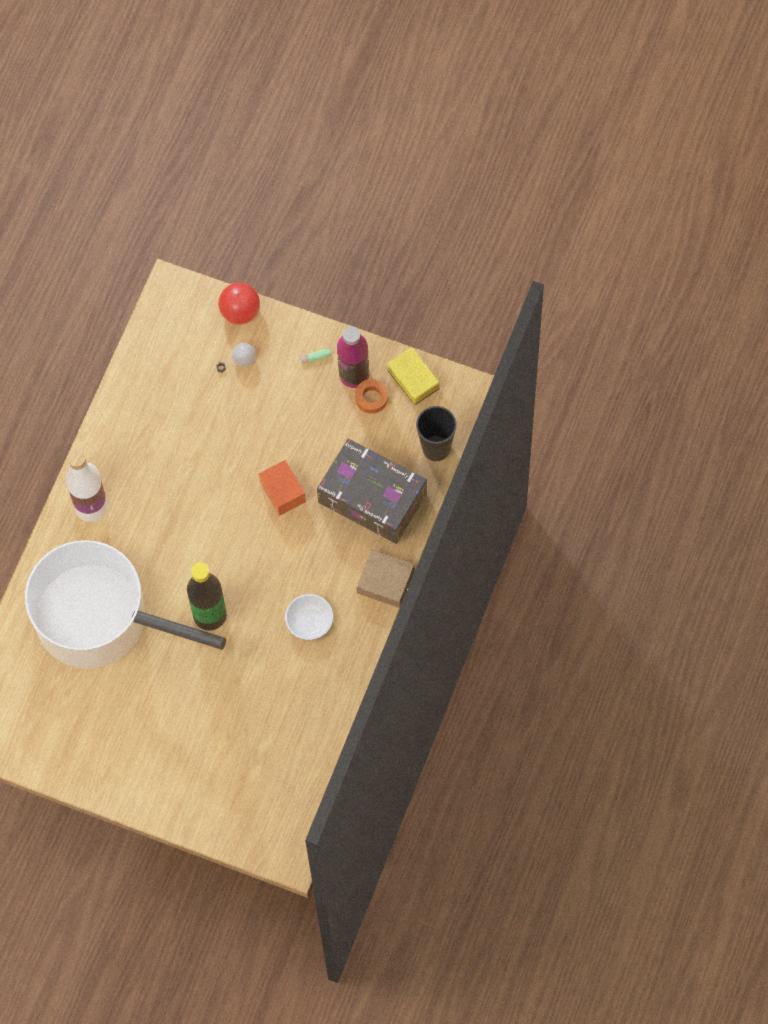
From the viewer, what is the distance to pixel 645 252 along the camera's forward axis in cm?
617.1

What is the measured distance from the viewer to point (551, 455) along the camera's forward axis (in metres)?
6.01

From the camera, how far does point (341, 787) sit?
185.27 inches

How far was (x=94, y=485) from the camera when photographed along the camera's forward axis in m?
5.18

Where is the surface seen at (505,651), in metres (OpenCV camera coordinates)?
(0.240, 0.275, 5.868)

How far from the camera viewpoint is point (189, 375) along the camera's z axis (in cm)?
541.0

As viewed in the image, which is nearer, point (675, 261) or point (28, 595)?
point (28, 595)

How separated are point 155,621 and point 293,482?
375 millimetres

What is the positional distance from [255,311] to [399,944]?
1244 mm

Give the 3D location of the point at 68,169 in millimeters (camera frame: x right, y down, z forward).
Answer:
(-664, -721, 6262)

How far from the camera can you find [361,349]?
527.1 centimetres

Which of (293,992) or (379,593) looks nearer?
(379,593)

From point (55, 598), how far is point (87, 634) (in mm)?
90

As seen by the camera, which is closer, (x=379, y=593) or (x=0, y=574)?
(x=379, y=593)

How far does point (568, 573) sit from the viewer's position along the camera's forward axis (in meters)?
5.92

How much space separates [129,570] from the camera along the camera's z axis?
520.4 centimetres

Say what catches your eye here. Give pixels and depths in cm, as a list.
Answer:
- sponge [413,376]: 536.7 cm
- bottle [85,488]: 517.4 cm

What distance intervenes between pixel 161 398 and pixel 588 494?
101.9 centimetres
